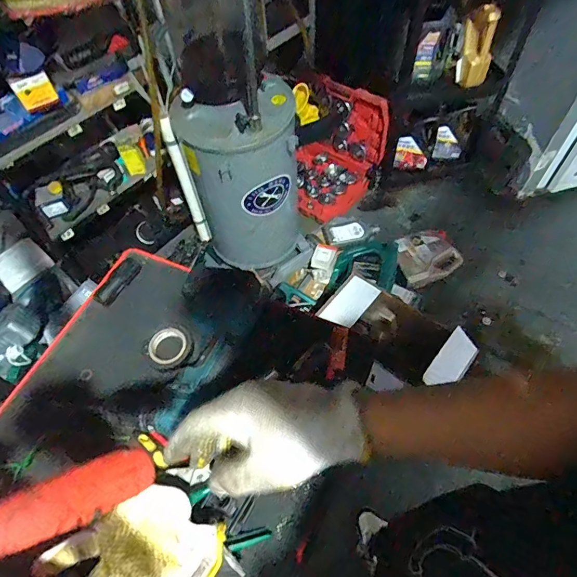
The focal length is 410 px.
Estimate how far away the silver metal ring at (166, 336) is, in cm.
61.6
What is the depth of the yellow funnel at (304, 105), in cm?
140.4
